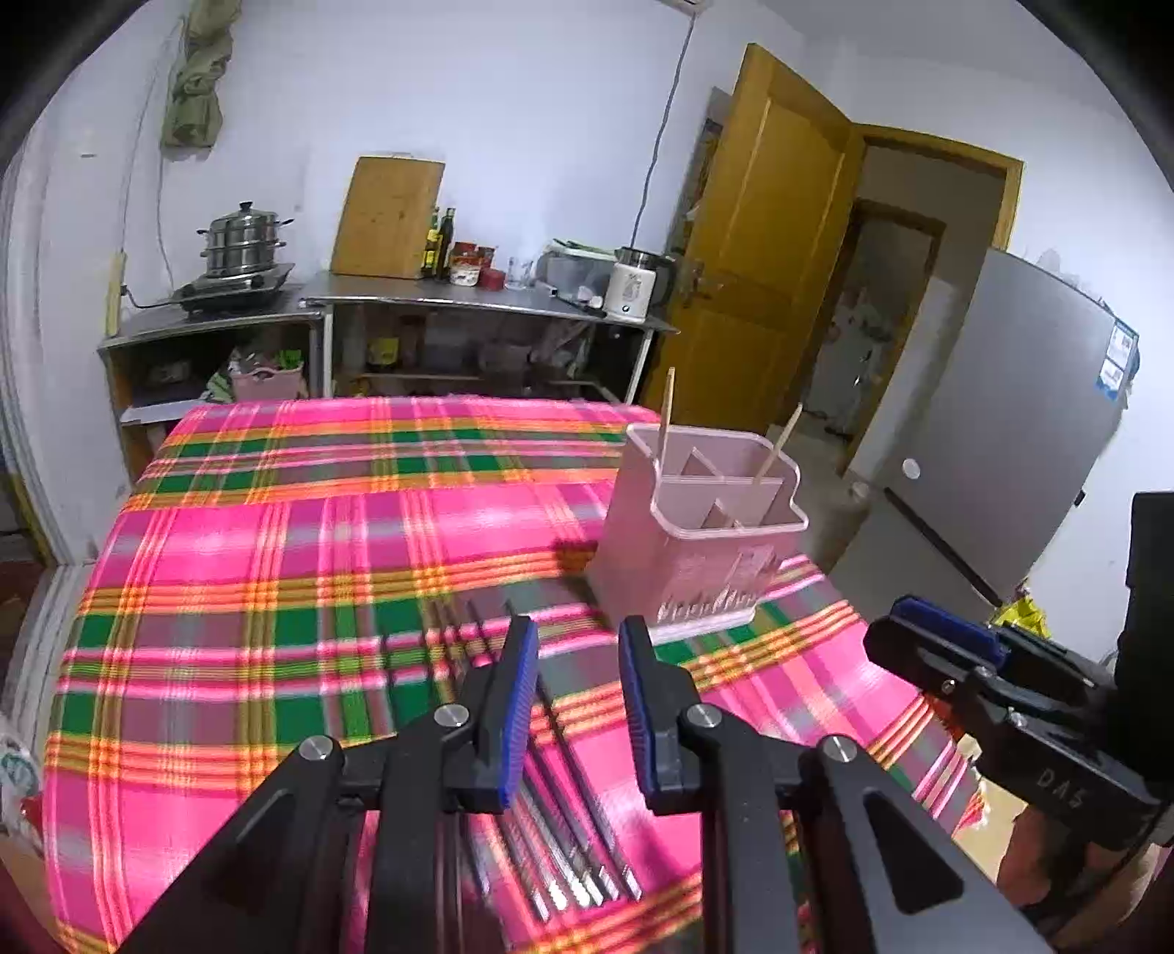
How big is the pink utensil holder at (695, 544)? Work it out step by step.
Physical span ≈ 18.7 cm
Opposite edges: (670, 641), (730, 431)
Apparent span = sqrt((730 - 670)^2 + (641 - 431)^2) = 218 px
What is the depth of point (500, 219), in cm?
137.3
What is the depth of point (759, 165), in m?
1.196
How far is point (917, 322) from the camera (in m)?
2.095
